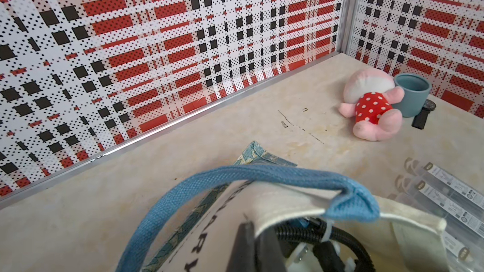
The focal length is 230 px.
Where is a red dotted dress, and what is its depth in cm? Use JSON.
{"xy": [372, 106], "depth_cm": 48.9}
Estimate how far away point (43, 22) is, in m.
0.387
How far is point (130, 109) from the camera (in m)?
0.552
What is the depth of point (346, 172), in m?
0.446
